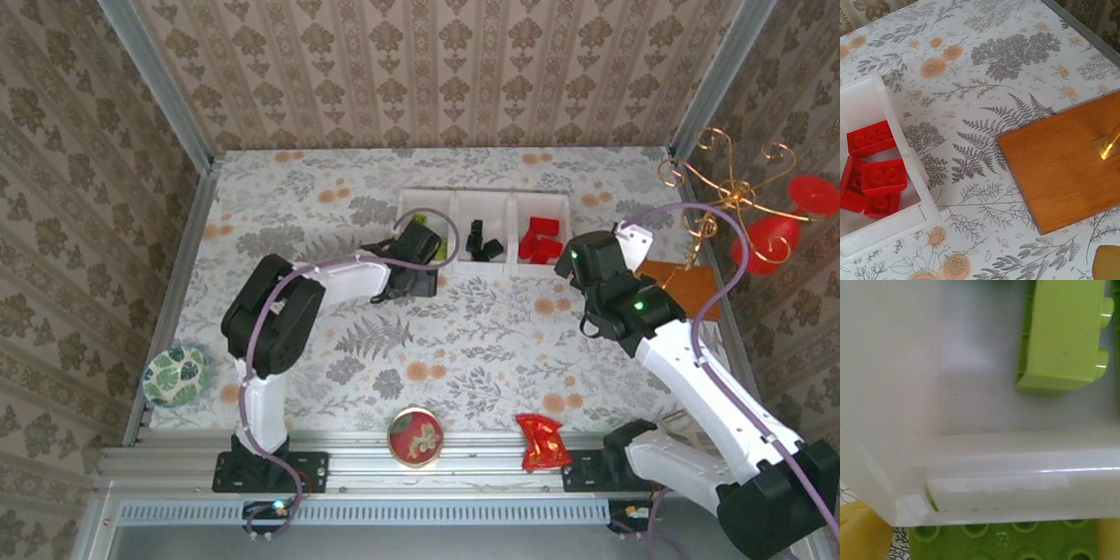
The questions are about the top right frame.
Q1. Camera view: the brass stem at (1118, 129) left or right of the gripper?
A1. right

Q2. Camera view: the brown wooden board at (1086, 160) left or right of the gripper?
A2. right

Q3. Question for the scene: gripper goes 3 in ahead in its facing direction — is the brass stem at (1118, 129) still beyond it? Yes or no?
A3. yes

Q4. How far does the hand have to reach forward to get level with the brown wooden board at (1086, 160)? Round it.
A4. roughly 19 cm

